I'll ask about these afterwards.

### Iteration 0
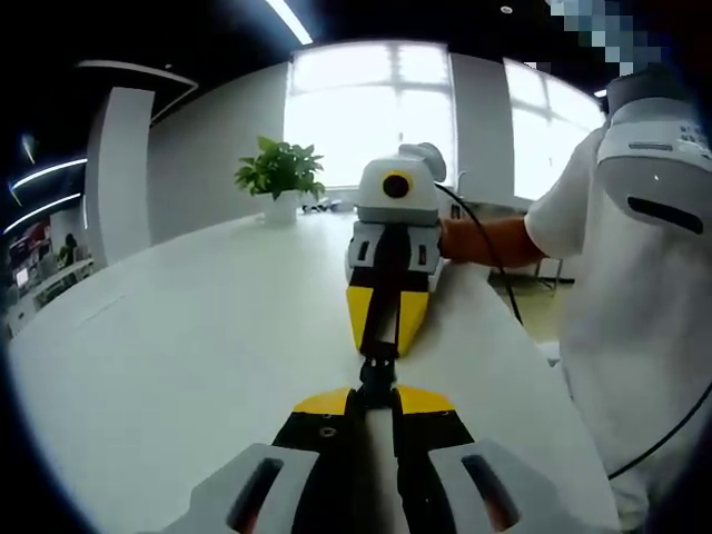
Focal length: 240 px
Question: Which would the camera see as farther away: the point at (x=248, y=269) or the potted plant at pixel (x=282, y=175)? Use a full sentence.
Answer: Of the point at (x=248, y=269) and the potted plant at pixel (x=282, y=175), the camera is farther from the potted plant at pixel (x=282, y=175).

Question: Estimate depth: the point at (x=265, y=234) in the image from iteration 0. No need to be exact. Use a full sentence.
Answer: Relative to the camera, the point at (x=265, y=234) in the image from iteration 0 sits at a depth of 637 millimetres.

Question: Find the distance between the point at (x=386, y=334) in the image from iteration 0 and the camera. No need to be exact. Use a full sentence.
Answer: Looking through the camera, the point at (x=386, y=334) in the image from iteration 0 is about 184 millimetres away.


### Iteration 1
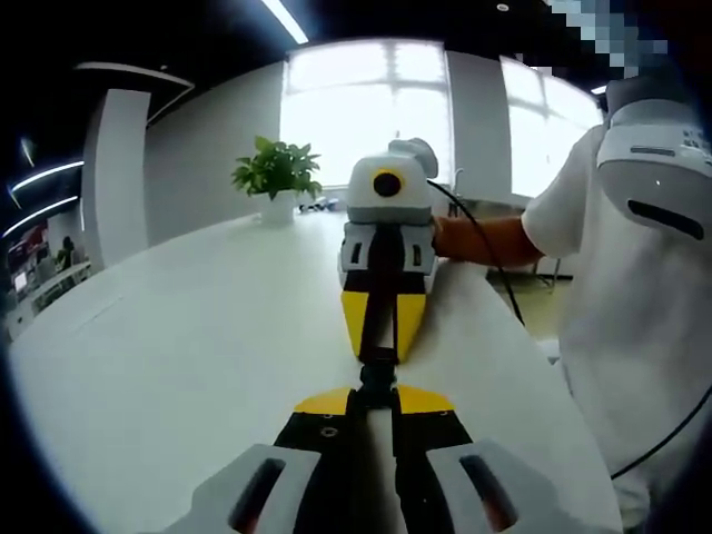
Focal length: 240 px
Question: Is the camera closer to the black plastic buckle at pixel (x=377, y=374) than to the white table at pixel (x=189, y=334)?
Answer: yes

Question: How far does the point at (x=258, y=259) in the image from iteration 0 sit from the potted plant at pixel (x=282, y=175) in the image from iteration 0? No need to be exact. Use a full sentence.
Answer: The straight-line distance between the potted plant at pixel (x=282, y=175) in the image from iteration 0 and the point at (x=258, y=259) in the image from iteration 0 is 521 millimetres.

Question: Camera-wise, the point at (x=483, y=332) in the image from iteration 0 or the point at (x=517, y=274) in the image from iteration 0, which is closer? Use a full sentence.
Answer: Of the point at (x=483, y=332) in the image from iteration 0 and the point at (x=517, y=274) in the image from iteration 0, the one in front from the camera's view is the point at (x=483, y=332) in the image from iteration 0.

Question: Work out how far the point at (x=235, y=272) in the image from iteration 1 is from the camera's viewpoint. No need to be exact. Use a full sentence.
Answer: From the lens, the point at (x=235, y=272) in the image from iteration 1 is about 335 millimetres away.

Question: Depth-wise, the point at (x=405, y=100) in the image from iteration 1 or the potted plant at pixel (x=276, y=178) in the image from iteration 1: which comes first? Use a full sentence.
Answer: Comparing the point at (x=405, y=100) in the image from iteration 1 and the potted plant at pixel (x=276, y=178) in the image from iteration 1, the smaller distance from the camera belongs to the potted plant at pixel (x=276, y=178) in the image from iteration 1.

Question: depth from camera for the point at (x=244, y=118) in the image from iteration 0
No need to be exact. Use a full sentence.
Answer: From the lens, the point at (x=244, y=118) in the image from iteration 0 is about 1855 millimetres away.

